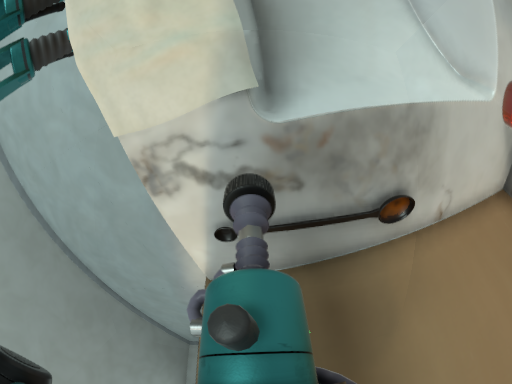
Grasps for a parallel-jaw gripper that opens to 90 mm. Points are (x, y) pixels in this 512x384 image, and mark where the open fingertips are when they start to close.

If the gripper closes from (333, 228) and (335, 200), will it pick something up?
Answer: Yes

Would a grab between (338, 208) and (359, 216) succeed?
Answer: No

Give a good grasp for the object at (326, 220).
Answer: [[346, 223], [347, 201]]

